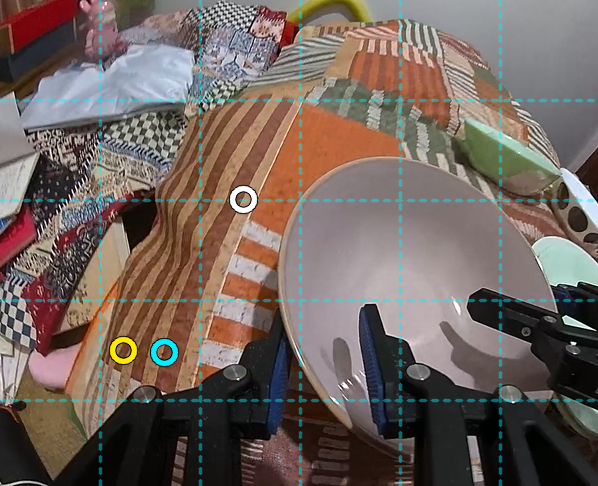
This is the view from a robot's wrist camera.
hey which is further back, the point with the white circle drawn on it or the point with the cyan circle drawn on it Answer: The point with the white circle drawn on it.
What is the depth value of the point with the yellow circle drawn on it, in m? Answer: 0.148 meters.
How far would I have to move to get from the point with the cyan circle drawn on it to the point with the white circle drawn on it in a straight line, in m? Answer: 0.103 meters.
